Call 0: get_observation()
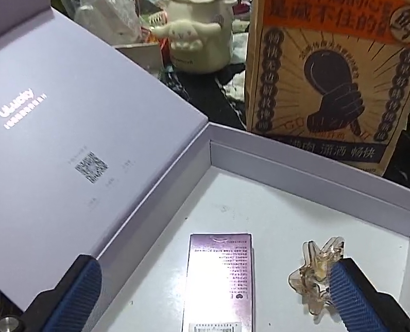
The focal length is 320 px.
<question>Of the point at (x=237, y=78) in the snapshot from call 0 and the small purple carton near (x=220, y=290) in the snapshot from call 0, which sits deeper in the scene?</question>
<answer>the point at (x=237, y=78) in the snapshot from call 0</answer>
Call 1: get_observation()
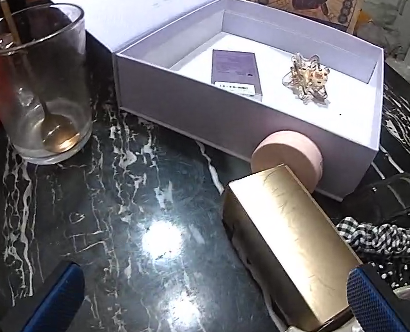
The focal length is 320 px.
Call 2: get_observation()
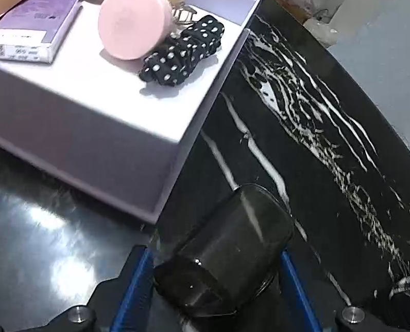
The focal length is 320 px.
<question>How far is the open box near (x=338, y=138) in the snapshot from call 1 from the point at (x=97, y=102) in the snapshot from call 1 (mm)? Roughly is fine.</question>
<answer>222 millimetres</answer>
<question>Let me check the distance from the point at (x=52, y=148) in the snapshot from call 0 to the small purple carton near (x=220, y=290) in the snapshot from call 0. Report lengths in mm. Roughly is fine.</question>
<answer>164 millimetres</answer>
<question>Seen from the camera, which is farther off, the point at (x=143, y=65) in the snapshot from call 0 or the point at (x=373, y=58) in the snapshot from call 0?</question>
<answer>the point at (x=143, y=65) in the snapshot from call 0</answer>
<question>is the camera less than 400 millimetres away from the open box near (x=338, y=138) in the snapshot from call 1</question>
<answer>yes</answer>
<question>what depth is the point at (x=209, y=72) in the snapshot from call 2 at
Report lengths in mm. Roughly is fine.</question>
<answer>221 millimetres</answer>
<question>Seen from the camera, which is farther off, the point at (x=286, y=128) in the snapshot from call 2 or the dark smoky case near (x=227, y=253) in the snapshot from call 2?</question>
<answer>the point at (x=286, y=128) in the snapshot from call 2</answer>
